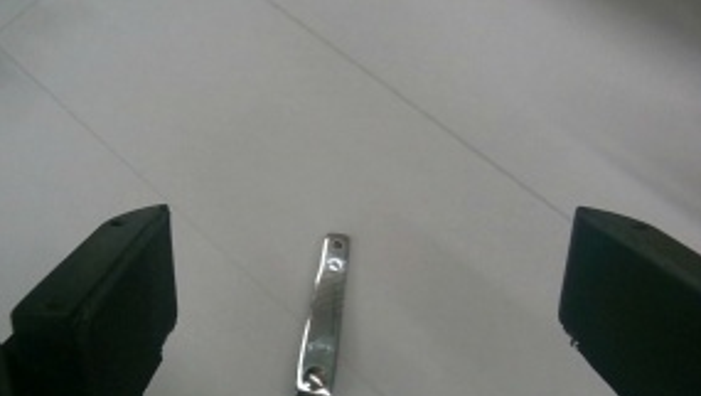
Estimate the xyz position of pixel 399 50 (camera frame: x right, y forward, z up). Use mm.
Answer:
(20, 223, 61)

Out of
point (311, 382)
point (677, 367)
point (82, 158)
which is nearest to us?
point (677, 367)

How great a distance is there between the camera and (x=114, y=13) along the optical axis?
0.746 feet

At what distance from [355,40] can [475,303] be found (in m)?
0.116

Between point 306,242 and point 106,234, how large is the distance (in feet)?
0.374

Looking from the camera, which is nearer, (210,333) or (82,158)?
(210,333)

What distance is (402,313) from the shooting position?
0.614ft

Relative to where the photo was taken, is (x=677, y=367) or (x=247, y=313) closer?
(x=677, y=367)

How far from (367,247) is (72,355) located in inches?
5.44

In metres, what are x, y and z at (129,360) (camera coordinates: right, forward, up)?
(-0.032, 0.076, -0.024)

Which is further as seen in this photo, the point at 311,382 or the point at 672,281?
the point at 311,382

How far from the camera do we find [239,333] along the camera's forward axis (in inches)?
7.21

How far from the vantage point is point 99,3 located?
9.02 inches

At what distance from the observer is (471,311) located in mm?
188

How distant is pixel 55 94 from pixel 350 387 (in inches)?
6.49

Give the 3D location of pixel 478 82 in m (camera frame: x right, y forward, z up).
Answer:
(0.051, 0.219, 0.046)

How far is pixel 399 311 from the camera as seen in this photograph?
18.7cm

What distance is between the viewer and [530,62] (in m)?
0.222

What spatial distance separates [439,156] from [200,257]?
0.319 ft

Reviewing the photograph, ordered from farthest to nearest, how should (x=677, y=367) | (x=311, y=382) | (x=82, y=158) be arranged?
(x=82, y=158)
(x=311, y=382)
(x=677, y=367)

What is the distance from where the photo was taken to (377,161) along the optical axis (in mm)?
206

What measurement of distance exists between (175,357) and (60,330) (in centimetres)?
12.7

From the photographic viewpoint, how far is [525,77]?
22.0cm
